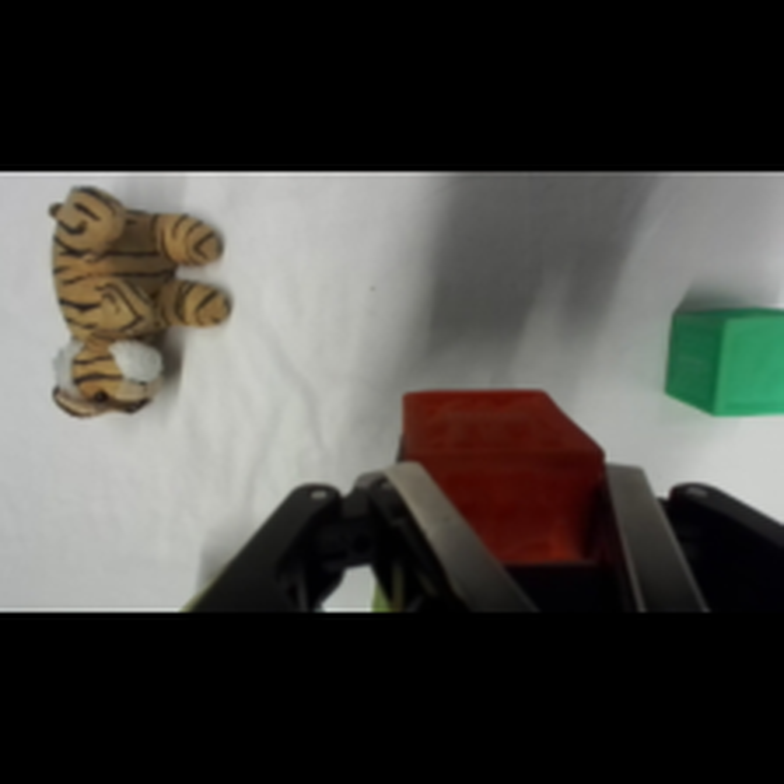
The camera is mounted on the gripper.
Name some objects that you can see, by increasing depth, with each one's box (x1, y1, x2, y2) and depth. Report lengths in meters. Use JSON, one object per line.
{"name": "green block", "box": [665, 308, 784, 416], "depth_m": 0.234}
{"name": "tiger plush toy", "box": [49, 189, 231, 416], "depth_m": 0.241}

